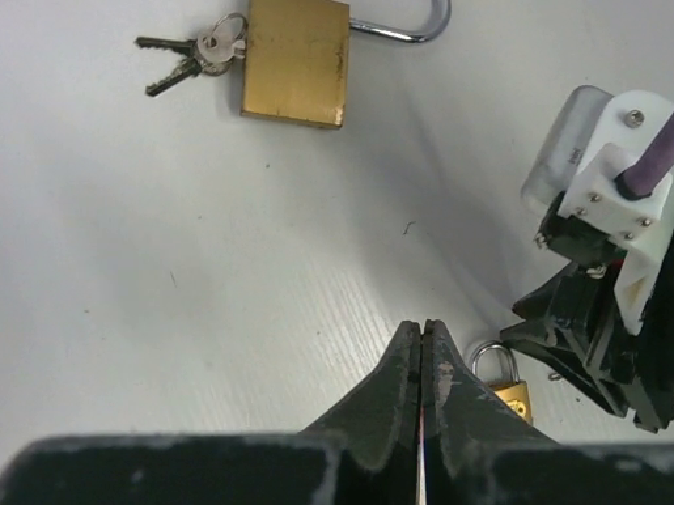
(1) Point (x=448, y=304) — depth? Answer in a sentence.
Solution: Point (x=448, y=304) has a depth from the camera of 31.5 centimetres.
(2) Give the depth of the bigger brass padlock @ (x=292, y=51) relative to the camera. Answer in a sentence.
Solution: The distance from the camera to the bigger brass padlock @ (x=292, y=51) is 28.9 centimetres.
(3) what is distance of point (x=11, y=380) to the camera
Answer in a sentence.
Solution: The camera's distance to point (x=11, y=380) comes out to 26.8 centimetres.
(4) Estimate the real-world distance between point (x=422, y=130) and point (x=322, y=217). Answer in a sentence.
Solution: The distance from point (x=422, y=130) to point (x=322, y=217) is 7.7 centimetres.
